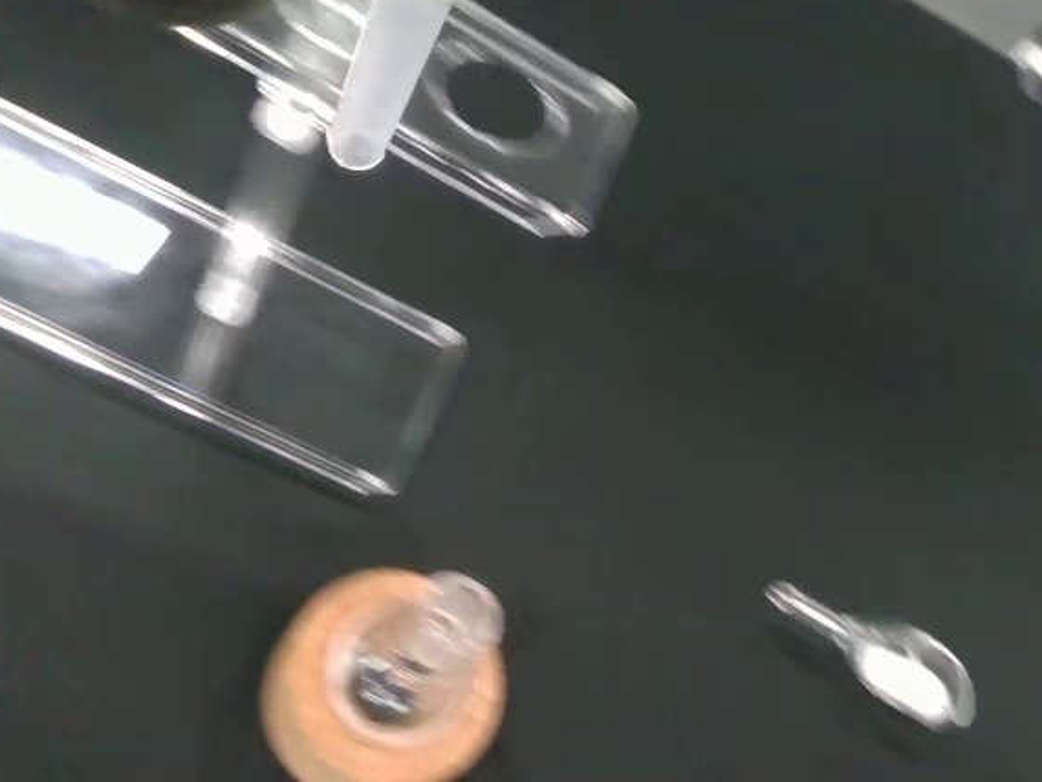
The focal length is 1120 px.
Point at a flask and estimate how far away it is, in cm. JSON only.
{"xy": [407, 665], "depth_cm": 38.0}
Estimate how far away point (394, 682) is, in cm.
38.6
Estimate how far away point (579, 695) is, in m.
0.46
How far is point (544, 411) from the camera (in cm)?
53.2
